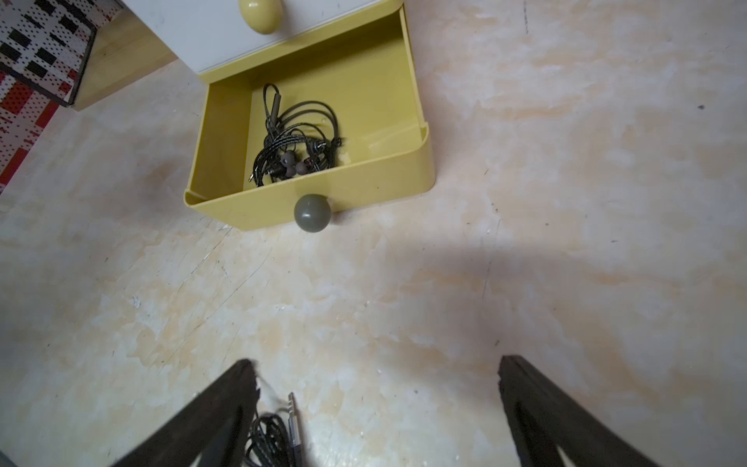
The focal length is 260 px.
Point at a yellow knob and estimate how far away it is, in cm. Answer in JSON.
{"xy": [263, 25], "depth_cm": 18.6}
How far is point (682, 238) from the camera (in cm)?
16.4
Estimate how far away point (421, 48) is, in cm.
27.9
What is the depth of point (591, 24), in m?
0.231
